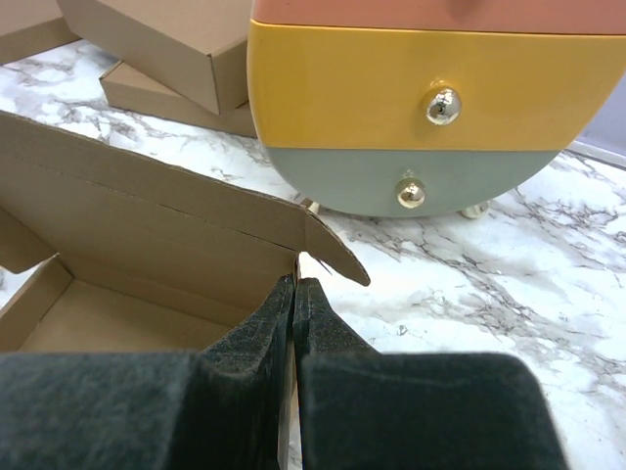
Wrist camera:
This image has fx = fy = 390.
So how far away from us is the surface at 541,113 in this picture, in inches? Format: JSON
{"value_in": 9.6}
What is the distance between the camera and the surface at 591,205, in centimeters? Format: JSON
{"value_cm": 37.4}
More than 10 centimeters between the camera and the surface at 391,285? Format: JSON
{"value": true}
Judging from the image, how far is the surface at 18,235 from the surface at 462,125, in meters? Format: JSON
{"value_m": 0.278}
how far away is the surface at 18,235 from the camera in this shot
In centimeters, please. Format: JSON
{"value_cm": 22.1}
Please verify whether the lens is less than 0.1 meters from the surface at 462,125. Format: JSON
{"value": false}
